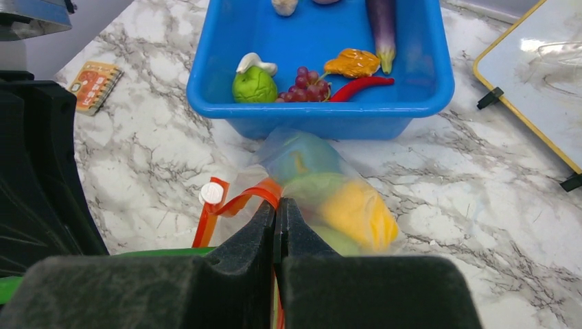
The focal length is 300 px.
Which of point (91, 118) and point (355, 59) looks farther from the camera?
point (91, 118)

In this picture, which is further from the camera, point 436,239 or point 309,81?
point 309,81

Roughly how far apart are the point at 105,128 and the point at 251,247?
1.761 ft

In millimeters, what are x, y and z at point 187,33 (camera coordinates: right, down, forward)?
(-207, -261, 576)

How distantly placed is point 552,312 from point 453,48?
0.397 m

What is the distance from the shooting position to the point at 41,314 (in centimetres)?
3.0

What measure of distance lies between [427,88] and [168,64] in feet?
1.470

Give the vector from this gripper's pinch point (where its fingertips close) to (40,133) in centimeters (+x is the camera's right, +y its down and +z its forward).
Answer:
(-14.1, -3.8, 2.3)

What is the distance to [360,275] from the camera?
0.107 ft

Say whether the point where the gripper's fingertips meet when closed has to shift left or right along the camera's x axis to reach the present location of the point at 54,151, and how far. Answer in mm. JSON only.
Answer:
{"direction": "left", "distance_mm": 137}

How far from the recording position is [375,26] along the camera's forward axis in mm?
488

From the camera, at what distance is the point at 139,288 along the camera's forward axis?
3.1 cm

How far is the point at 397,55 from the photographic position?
18.84 inches

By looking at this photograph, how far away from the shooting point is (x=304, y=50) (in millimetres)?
518

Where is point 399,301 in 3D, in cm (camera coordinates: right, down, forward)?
(1.1, 1.4, 3.1)

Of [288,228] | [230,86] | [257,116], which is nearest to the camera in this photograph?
[288,228]

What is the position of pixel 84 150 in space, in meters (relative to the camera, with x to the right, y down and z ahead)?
(-0.352, -0.027, 0.498)

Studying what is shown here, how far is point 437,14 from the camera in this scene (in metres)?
0.360

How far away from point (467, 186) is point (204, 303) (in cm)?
43.8

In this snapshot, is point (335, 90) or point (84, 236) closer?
point (84, 236)

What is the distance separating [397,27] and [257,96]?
10.27 inches

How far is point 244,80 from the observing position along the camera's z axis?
1.396 ft

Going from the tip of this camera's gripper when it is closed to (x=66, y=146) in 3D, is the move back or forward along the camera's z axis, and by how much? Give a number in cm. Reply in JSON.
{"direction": "forward", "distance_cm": 3.8}

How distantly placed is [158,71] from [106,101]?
0.107 meters

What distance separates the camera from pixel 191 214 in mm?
431

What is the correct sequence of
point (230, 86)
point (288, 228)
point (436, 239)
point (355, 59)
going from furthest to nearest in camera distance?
point (355, 59) > point (230, 86) > point (436, 239) > point (288, 228)

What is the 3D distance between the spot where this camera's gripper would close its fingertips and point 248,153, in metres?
0.318
